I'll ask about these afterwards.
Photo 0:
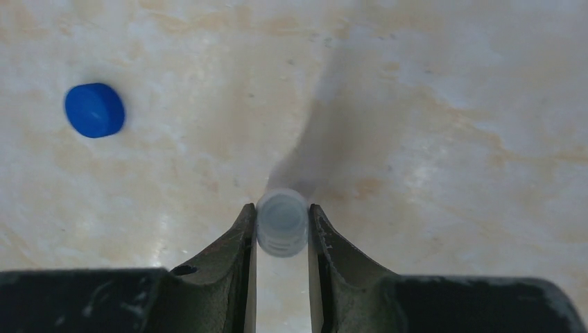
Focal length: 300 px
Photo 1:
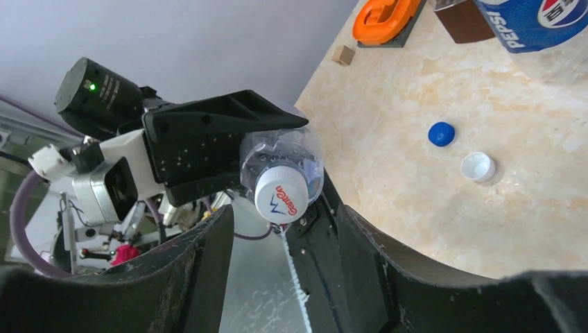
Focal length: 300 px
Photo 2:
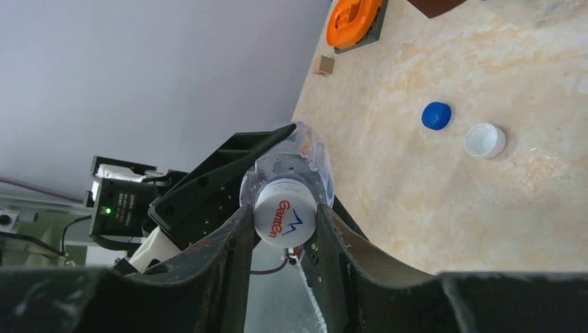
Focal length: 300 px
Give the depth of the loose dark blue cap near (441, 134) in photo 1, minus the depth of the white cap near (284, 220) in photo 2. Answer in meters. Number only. 0.224
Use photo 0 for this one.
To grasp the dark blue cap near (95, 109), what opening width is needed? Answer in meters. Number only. 0.031
